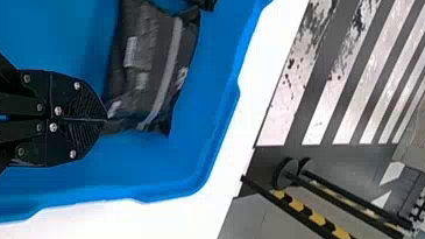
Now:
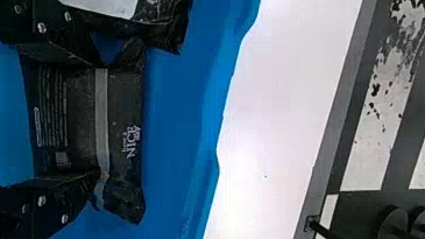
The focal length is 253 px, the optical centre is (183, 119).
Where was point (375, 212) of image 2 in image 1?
[278, 162]
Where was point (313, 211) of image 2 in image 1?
hidden
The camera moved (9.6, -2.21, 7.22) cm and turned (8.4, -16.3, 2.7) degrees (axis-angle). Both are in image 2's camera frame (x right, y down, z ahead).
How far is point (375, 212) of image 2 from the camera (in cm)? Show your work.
Same point in image 1: (278, 162)
Lens distortion: small
With the camera's turn undone = (278, 162) rotated by (-8.4, 16.3, -2.7) degrees = (383, 205)
Parallax in x = 383 - 375 = 8 px, too small to triangulate
Estimated depth ≈ 162.7 cm
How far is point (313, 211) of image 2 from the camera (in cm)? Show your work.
Same point in image 1: hidden, so can't triangulate
Estimated depth ≈ 140.8 cm
